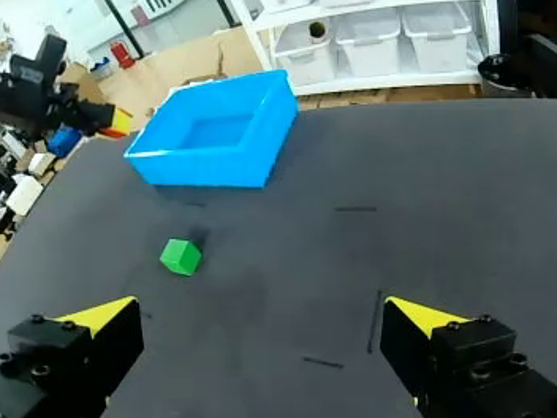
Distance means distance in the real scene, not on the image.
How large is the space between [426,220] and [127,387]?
0.356m

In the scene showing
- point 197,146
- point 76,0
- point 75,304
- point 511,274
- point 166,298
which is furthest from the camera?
point 76,0

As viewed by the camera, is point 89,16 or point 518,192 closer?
point 518,192

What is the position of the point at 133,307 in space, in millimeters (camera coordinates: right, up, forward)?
(-49, -35, 104)

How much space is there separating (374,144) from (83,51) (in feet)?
16.164

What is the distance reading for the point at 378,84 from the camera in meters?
1.451

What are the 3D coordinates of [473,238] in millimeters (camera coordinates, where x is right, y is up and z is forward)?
(179, -30, 270)

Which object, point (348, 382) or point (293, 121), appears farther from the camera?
point (293, 121)

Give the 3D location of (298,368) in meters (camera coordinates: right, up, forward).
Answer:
(0.017, -0.136, 0.262)

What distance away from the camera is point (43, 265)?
0.499 metres

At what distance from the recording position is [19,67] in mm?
244

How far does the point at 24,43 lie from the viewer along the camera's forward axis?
10.535 ft

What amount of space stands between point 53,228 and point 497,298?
713 millimetres

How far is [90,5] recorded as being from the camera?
322.0 cm

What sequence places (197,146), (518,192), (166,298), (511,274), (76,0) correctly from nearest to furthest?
(511,274) → (518,192) → (166,298) → (197,146) → (76,0)

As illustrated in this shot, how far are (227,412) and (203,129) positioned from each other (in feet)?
1.476

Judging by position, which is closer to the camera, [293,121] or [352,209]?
[352,209]

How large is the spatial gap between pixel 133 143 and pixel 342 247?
1.169 ft

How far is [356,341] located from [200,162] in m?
0.280

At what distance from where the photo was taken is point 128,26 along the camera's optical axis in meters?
3.459

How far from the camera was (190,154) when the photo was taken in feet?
1.312

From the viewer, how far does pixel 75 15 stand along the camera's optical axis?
3339mm

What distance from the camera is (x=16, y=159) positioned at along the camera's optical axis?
9.297ft
